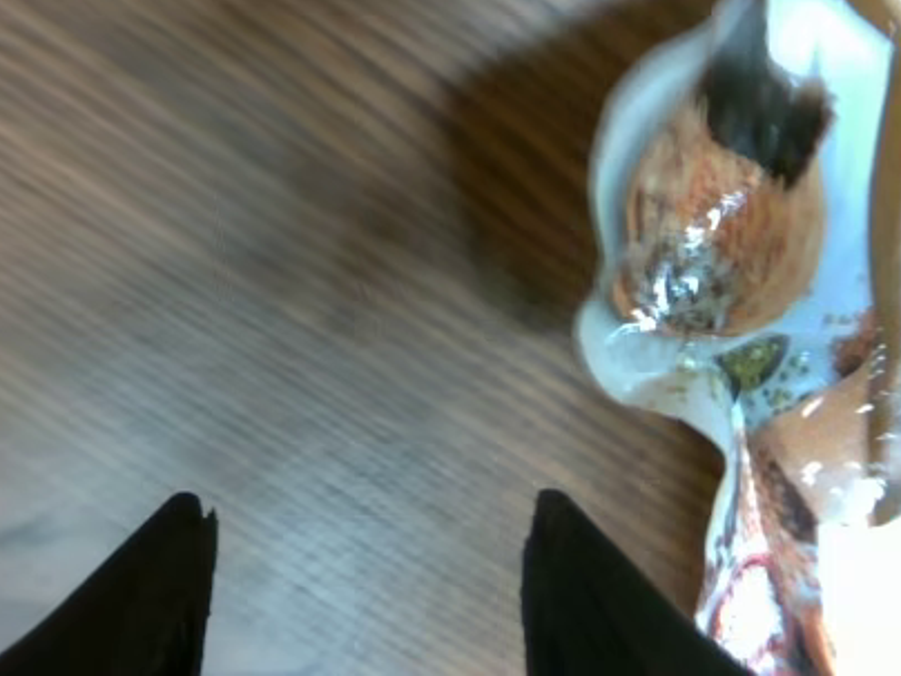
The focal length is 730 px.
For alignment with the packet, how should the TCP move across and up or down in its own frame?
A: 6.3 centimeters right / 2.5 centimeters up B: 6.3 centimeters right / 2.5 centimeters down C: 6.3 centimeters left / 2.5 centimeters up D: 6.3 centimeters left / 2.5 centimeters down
A
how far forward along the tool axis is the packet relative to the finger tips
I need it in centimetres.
1.3 centimeters
